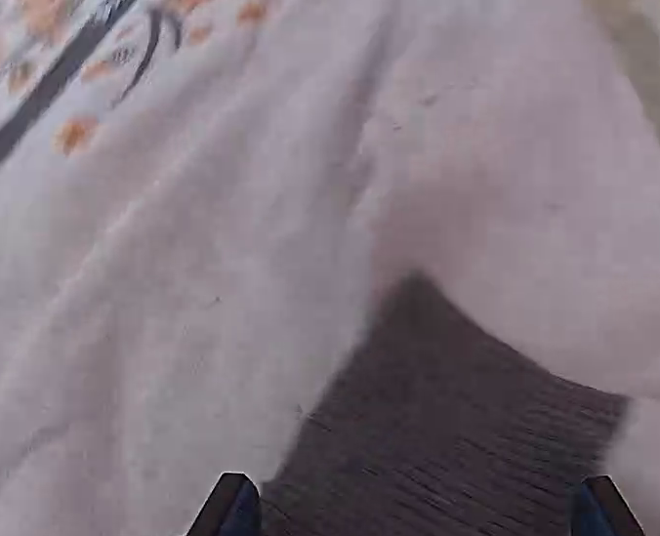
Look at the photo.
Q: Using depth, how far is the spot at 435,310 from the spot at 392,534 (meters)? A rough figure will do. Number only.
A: 0.06
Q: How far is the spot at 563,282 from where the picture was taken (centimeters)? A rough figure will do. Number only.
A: 17
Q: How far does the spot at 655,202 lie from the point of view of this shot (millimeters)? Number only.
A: 186
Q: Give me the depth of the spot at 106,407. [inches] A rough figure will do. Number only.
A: 6
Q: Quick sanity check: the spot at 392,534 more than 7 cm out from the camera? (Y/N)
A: Y
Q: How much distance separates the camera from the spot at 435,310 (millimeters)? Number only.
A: 169
